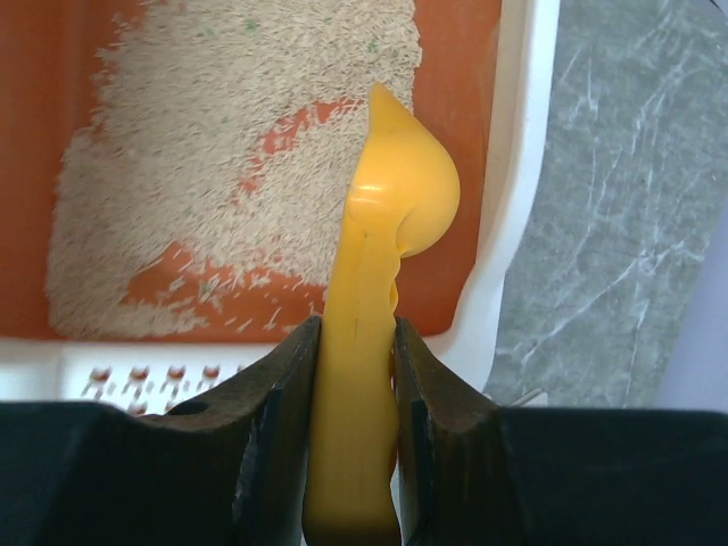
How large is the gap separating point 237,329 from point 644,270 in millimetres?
397

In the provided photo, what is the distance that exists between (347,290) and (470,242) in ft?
0.440

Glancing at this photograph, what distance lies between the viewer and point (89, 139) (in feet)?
0.912

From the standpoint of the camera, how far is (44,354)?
0.187m

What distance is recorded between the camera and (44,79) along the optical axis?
9.61 inches

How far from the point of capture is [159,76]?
285 millimetres

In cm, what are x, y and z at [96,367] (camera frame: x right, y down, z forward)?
(-12.5, 4.4, 20.0)

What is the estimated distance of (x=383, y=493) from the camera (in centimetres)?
9.7

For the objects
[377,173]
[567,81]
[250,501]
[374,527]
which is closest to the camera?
[250,501]

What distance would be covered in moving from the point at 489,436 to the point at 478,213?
22.7cm

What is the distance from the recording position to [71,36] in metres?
0.261

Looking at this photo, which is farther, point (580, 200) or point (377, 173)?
point (580, 200)

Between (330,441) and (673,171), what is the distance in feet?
1.608

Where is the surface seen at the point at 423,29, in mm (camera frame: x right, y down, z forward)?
(37, -173, 317)

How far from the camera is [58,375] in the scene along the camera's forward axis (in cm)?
18.9

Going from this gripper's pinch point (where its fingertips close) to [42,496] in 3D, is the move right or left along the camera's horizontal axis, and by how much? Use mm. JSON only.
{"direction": "left", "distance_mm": 17}

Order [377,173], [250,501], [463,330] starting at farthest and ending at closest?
[463,330]
[377,173]
[250,501]

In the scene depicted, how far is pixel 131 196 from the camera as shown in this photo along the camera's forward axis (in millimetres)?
290

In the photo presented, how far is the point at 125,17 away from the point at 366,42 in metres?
0.155

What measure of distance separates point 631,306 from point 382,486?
437mm

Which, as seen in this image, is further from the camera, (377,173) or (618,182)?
(618,182)

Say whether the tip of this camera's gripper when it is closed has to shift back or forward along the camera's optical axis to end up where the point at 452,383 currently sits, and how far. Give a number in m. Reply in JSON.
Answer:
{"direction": "back", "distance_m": 0.061}

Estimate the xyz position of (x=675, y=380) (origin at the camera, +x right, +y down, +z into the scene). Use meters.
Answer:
(0.332, 0.120, 0.484)

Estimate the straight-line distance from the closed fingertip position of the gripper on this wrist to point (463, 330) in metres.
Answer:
0.104

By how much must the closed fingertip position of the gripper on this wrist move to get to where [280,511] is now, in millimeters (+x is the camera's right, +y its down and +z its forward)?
(-11, 25, -70)

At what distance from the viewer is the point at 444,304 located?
0.259 m

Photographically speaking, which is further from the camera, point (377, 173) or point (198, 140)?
point (198, 140)
